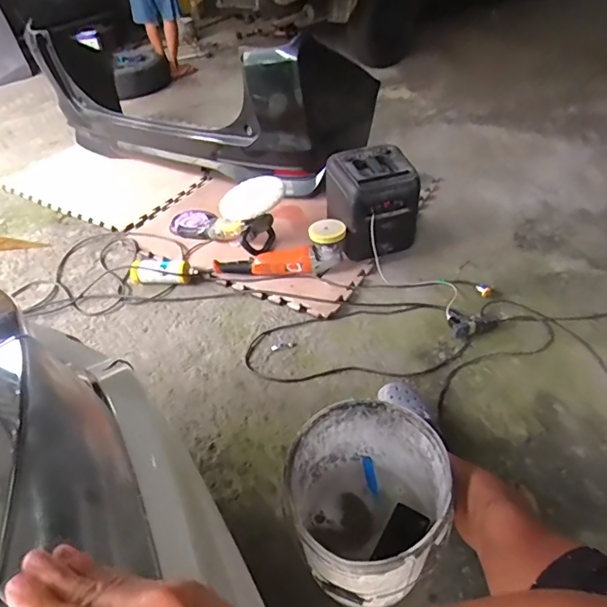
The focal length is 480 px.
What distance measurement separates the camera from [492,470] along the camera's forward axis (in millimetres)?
1157

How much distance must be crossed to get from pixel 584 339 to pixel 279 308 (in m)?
0.93

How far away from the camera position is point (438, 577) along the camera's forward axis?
0.98 m

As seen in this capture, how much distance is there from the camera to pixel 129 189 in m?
2.37

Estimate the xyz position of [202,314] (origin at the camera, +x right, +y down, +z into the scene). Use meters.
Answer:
(-0.348, 0.037, 1.653)

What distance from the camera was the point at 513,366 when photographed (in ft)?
4.47

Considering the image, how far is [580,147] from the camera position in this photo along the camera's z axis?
2.14 metres

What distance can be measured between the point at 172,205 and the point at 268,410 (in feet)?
4.08

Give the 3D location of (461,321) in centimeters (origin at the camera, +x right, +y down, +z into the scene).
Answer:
(48.8, 5.6, 148.4)

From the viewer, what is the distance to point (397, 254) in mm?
1742

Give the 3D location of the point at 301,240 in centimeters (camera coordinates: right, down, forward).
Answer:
(-0.6, -24.9, 191.2)

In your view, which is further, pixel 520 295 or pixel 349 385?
pixel 520 295

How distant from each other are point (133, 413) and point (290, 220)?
145.6 centimetres

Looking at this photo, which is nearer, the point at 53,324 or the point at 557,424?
the point at 557,424

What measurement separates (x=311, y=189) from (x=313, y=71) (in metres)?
0.57

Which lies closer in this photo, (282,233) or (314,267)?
(314,267)

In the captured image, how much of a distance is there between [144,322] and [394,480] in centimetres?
101.2

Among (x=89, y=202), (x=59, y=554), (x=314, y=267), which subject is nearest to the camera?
(x=59, y=554)

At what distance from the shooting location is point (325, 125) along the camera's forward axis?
6.099ft

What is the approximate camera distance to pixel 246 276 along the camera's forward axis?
170.6 centimetres

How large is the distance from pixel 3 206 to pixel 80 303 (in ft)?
3.35

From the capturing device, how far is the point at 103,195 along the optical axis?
2335 millimetres

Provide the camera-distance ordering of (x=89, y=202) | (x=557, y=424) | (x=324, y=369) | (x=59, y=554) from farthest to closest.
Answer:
(x=89, y=202), (x=324, y=369), (x=557, y=424), (x=59, y=554)
